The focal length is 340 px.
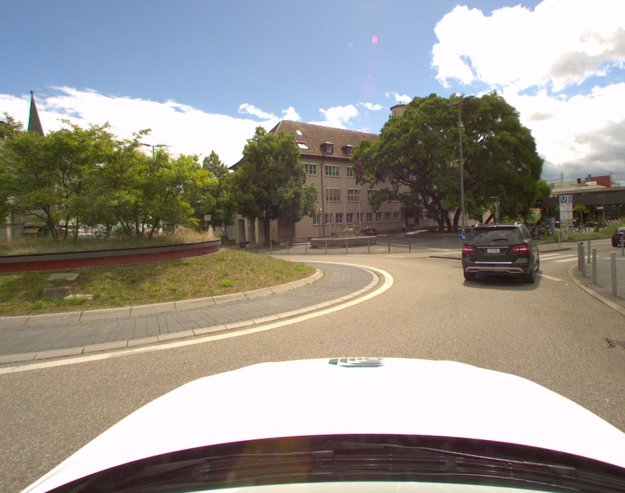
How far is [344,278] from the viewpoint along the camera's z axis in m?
11.0

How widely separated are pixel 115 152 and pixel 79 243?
3.56 m

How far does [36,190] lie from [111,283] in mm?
4522

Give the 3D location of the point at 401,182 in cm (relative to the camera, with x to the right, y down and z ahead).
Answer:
(1244, -868, 4466)

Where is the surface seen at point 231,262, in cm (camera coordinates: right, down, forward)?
(-241, 46, 1068)

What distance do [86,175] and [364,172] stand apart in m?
34.9

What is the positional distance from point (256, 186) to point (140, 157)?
24323 mm

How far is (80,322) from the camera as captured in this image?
6.67m

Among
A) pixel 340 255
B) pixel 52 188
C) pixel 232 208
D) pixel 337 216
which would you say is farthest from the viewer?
pixel 337 216

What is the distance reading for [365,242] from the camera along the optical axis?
2843 cm

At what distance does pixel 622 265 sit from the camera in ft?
36.1

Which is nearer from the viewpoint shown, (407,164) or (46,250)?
(46,250)

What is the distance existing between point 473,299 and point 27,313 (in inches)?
348

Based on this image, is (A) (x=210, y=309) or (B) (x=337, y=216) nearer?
(A) (x=210, y=309)

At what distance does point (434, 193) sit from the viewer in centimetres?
3993

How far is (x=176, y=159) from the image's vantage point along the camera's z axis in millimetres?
9327

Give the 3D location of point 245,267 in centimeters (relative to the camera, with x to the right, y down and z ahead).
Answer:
(-193, 60, 1032)

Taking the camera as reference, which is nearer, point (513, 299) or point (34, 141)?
point (513, 299)

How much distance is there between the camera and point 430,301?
7136 millimetres

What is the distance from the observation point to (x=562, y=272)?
10.4m

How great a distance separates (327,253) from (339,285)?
15377 millimetres

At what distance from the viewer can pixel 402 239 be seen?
3396cm

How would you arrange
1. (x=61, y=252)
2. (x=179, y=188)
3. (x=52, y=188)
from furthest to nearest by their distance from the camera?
(x=52, y=188) > (x=179, y=188) > (x=61, y=252)
